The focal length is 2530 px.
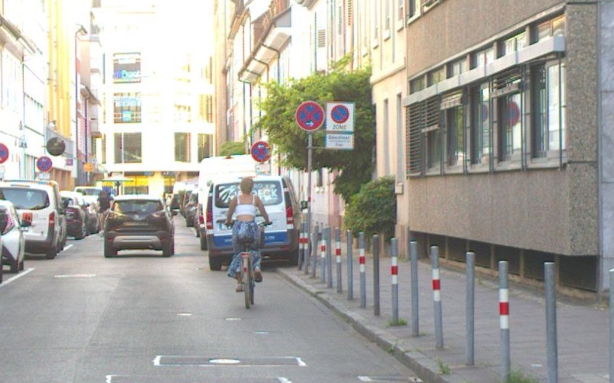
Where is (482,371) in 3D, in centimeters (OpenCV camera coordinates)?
(144, 147, 2090)

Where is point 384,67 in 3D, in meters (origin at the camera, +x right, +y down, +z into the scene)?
(1.87, -2.96, 61.05)

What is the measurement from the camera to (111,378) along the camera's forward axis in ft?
67.9

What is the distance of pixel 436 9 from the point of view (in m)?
51.4

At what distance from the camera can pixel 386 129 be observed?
60.3 m

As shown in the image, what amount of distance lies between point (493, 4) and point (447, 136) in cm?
747

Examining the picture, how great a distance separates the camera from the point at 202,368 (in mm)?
22413

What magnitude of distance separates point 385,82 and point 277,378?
4017cm

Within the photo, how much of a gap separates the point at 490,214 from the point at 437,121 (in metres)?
10.0

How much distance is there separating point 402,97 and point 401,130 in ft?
2.83

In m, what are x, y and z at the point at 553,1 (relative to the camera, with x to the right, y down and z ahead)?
(3.30, -2.52, 33.95)

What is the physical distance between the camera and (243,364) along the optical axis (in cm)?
2293

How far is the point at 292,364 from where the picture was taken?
23.0 m

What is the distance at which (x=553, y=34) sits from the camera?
3414cm

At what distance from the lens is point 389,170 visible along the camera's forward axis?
61.4 m

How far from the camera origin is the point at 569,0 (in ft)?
107
